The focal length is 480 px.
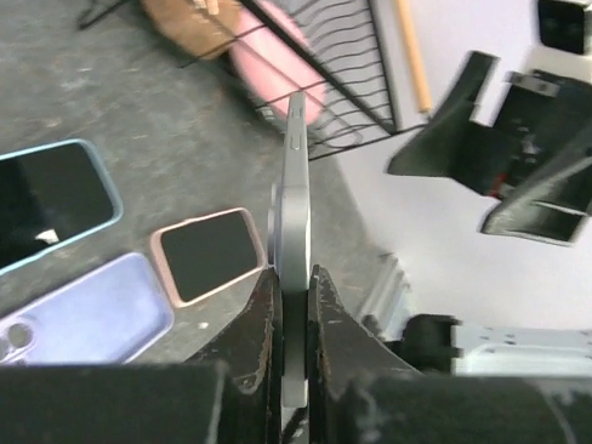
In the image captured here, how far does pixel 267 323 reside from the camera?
0.315ft

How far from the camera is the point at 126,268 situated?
40.6cm

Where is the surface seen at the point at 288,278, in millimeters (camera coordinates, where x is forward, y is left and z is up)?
(121, 2, -14)

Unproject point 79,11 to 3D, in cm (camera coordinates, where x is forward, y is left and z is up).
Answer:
(44.7, 20.6, 20.0)

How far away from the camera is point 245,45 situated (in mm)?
529

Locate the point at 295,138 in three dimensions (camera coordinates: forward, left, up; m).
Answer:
(0.150, 0.000, 0.026)

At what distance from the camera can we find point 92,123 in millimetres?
425

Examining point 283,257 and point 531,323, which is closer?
point 283,257

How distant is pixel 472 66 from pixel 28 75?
1.158ft

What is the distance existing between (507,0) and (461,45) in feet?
0.292

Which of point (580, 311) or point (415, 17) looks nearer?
point (415, 17)

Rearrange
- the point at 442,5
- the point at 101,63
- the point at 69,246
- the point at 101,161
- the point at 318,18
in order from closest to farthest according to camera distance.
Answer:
the point at 69,246 → the point at 101,161 → the point at 101,63 → the point at 442,5 → the point at 318,18

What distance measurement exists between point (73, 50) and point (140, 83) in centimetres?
7.4

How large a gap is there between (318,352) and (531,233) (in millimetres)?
265

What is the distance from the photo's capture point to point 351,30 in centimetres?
78.1

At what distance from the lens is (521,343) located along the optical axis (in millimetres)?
560

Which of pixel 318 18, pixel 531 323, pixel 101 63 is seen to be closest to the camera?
pixel 101 63

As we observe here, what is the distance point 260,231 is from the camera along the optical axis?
1.944 ft

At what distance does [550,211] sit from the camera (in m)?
0.305

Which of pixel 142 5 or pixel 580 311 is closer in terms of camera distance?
pixel 142 5

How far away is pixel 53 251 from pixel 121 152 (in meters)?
0.122

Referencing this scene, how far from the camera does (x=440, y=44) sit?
764 mm

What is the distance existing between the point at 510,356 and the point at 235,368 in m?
0.566
